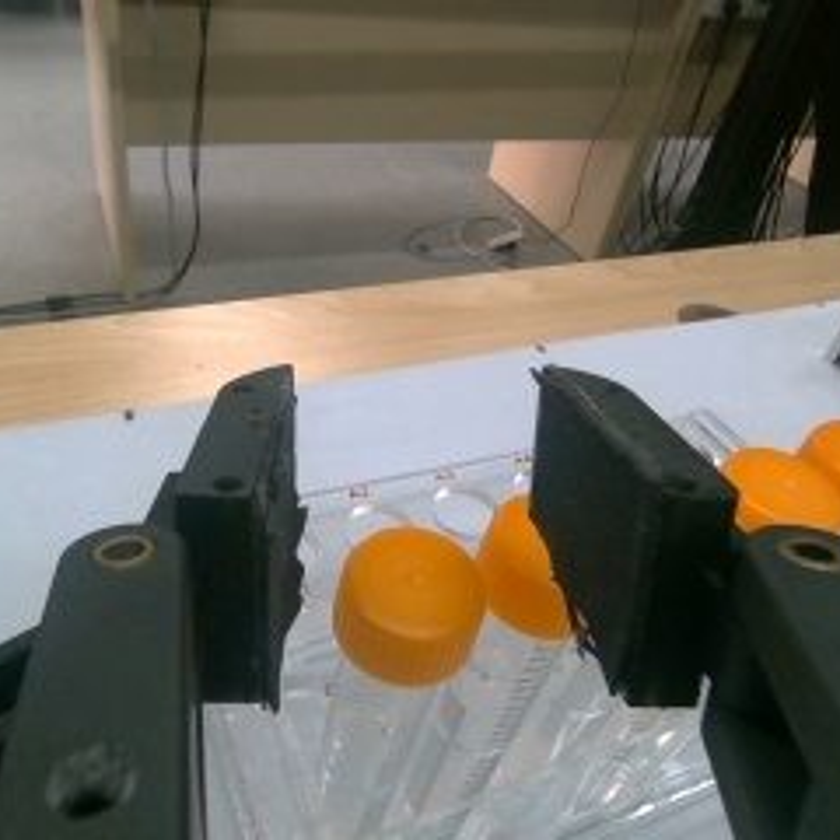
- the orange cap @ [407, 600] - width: 2.0 cm
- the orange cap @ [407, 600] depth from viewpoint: 10.5 cm
